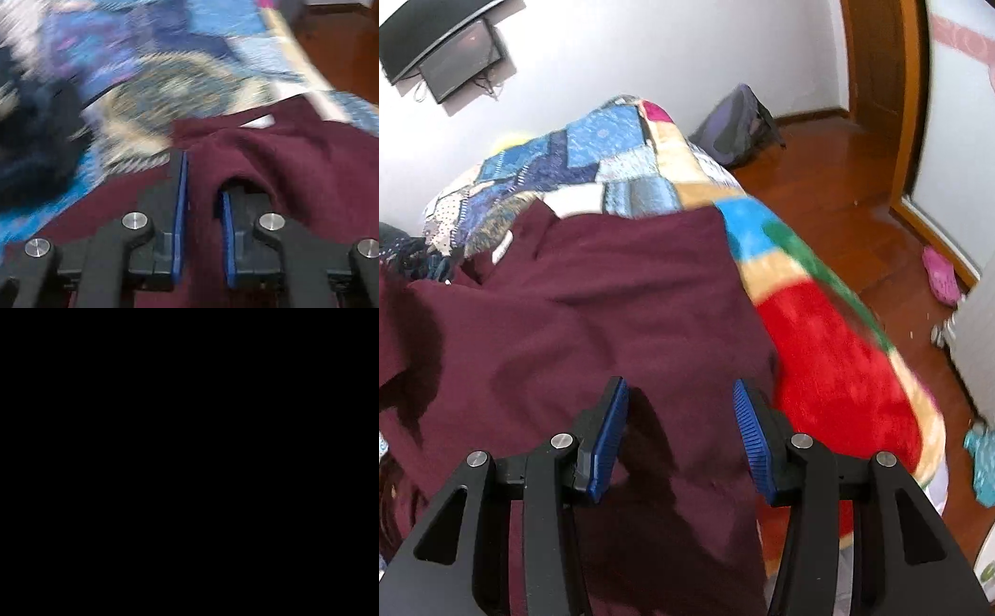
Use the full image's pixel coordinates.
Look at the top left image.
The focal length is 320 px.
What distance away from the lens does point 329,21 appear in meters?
1.819

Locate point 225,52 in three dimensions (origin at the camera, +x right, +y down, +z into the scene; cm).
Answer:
(7.3, -20.6, 62.3)

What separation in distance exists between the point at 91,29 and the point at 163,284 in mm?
583

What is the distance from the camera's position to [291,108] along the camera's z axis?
363 mm

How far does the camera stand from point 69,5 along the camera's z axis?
0.587m

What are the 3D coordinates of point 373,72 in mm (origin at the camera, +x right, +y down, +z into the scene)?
(993, -393, 1473)

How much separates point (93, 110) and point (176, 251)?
15.85 inches

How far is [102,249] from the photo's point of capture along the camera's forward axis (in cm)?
7.3

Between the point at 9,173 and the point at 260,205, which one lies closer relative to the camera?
the point at 260,205

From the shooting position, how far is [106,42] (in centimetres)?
51.4

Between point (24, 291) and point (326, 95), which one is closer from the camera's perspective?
point (24, 291)

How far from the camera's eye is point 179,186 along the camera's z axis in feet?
0.312

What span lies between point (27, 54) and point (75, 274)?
54.4cm

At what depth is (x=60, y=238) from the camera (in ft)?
0.804

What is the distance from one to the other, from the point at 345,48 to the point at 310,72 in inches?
48.23

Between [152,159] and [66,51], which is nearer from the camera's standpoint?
[152,159]

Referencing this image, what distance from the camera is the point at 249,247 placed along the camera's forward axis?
76mm
